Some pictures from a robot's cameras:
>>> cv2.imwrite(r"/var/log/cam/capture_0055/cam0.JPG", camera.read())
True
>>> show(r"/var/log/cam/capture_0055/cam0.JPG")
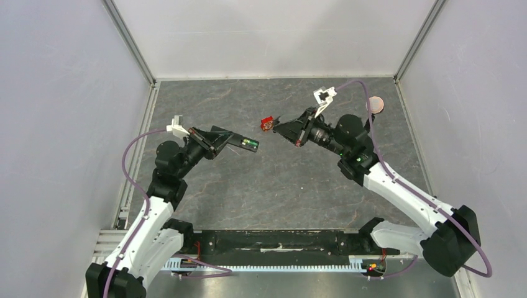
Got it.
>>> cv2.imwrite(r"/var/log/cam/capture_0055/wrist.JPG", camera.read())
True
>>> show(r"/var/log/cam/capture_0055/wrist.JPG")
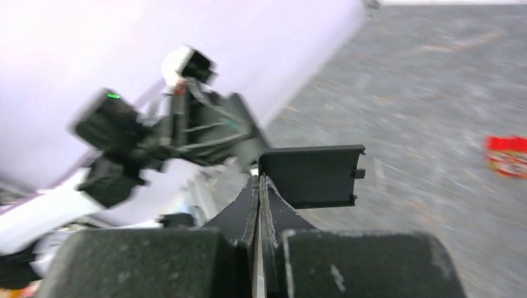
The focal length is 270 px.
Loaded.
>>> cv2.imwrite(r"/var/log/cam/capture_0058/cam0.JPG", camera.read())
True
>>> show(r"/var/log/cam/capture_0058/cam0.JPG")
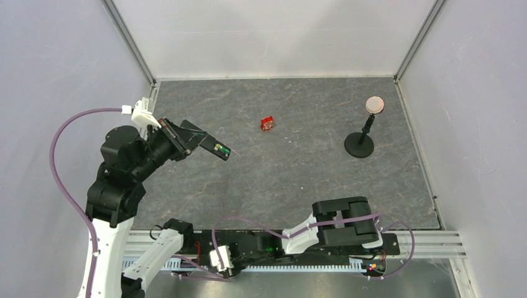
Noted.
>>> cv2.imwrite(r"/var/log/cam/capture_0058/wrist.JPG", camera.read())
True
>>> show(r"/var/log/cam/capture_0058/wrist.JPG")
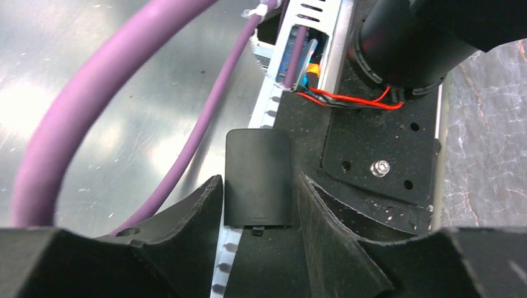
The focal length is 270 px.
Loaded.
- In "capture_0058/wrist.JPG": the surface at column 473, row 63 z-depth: 208 millimeters
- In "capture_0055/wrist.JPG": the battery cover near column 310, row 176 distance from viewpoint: 153 millimeters
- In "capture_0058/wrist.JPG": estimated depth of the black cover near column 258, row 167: 154 millimeters
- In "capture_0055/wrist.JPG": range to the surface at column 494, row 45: 457 millimeters
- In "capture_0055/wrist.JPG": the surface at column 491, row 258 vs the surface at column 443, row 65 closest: the surface at column 491, row 258
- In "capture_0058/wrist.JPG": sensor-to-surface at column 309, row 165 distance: 165 millimeters
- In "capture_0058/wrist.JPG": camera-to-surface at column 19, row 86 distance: 163 millimeters
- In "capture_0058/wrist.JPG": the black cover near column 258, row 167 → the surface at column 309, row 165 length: 33 millimeters
